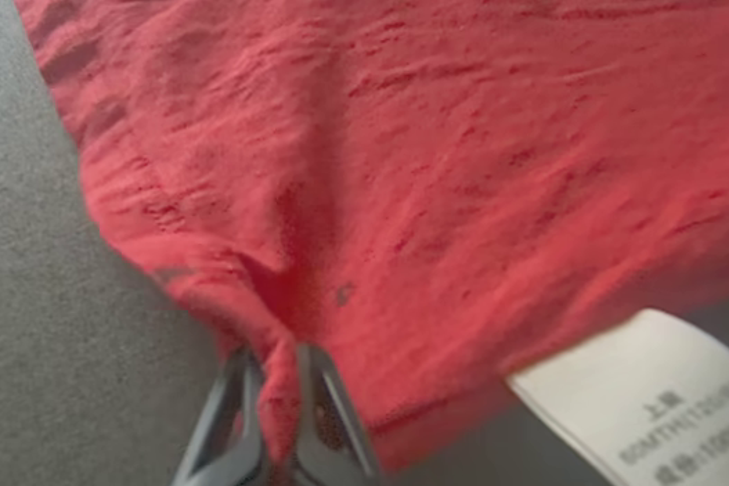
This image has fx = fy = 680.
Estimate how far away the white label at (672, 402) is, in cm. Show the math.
Actual span ~ 2.6 cm
Edge pixels: (601, 474), (728, 347)
Span in the image = sqrt((728 - 601)**2 + (474 - 347)**2) = 180 px
Distance from the camera = focal length * actual span / span in the image = 680 * 2.6 / 180 = 9.8 cm
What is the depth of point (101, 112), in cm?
18.3
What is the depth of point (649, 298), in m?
0.12
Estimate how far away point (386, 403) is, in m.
0.11
